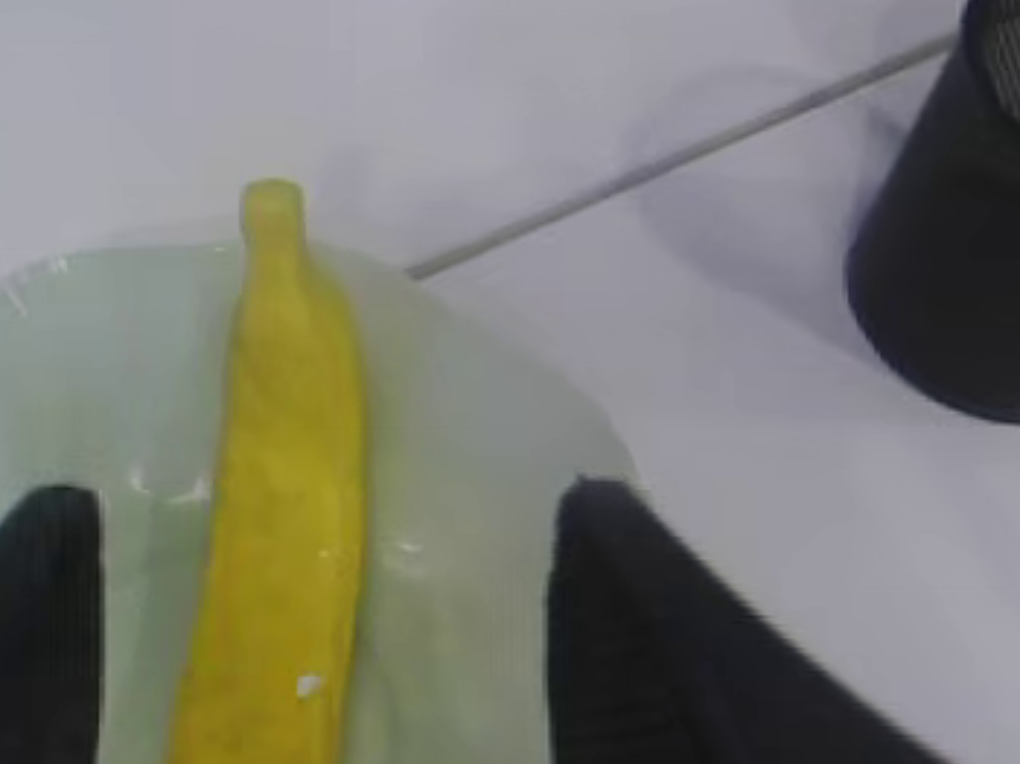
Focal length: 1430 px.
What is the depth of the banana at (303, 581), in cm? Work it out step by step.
Real size ≈ 3.7 cm
Edge pixels: (205, 567), (363, 591)
Size in the image = √((363 − 205)² + (591 − 567)²) = 160 px
Depth = focal length × real size ÷ size in the image = 1430 × 3.7 ÷ 160 = 33.1 cm
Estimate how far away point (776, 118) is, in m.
0.447
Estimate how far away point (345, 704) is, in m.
0.341
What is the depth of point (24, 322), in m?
0.349
